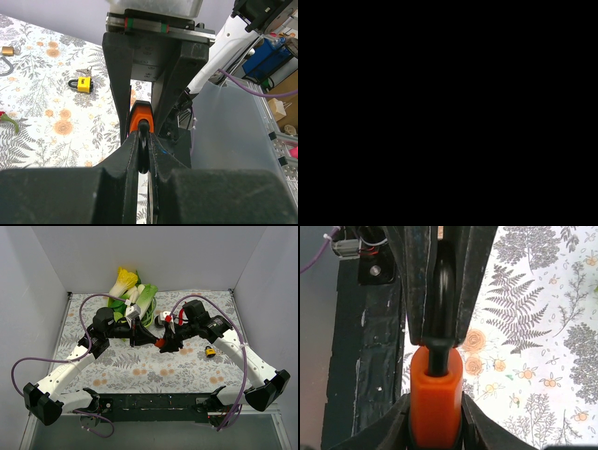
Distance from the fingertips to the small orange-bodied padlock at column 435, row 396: 59 mm.
